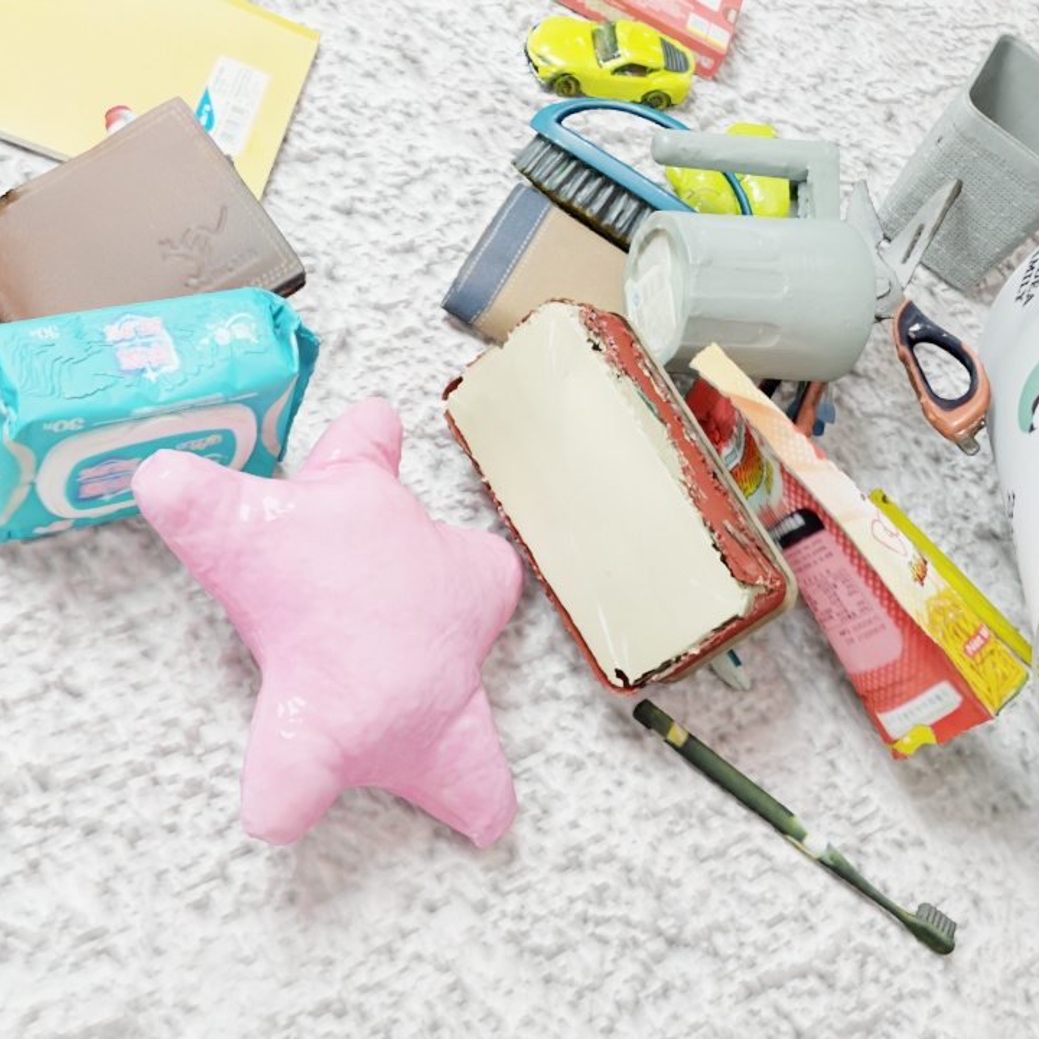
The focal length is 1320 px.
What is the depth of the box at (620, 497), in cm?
59.3
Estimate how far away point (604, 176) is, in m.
0.686
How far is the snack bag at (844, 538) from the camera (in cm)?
63.0
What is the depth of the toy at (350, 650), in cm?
54.4
